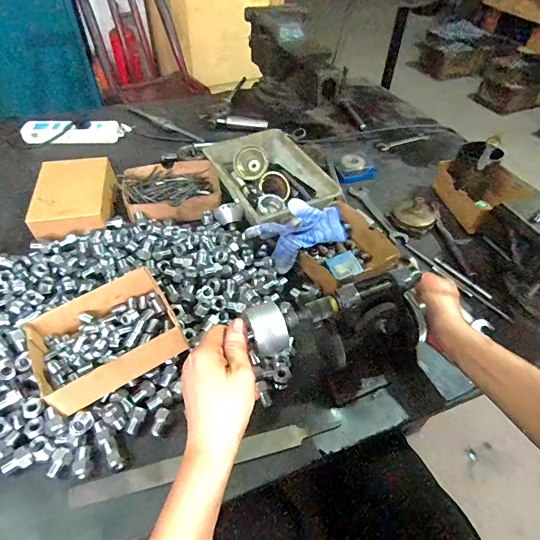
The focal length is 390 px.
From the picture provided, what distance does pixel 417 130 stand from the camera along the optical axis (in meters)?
0.97

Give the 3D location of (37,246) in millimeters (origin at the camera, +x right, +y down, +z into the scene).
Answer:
(-372, -38, 618)

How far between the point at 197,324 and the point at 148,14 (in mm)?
1882

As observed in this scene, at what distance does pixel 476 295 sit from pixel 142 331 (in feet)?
1.66

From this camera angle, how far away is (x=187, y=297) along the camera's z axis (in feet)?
1.80

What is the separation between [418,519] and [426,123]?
2.885 ft

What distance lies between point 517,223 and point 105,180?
0.70 metres

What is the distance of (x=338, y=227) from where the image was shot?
65.6cm

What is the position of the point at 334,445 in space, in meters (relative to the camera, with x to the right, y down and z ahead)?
(0.078, 0.211, 0.464)

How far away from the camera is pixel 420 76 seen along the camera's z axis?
2.42 meters

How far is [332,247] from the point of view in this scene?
0.67m

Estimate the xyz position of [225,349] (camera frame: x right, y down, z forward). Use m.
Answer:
(-0.039, 0.070, 0.337)

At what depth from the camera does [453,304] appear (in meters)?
0.48

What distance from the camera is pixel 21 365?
0.47m

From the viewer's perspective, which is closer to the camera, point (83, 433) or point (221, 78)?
point (83, 433)

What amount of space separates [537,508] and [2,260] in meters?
1.27

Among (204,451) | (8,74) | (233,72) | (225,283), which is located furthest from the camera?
(233,72)

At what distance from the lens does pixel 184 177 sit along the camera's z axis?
765 millimetres

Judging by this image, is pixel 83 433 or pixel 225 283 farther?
pixel 225 283

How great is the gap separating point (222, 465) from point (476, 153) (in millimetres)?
717

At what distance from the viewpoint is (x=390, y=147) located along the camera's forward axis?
0.91m

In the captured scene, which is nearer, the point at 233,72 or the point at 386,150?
the point at 386,150

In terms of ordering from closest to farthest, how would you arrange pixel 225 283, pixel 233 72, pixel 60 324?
pixel 60 324
pixel 225 283
pixel 233 72
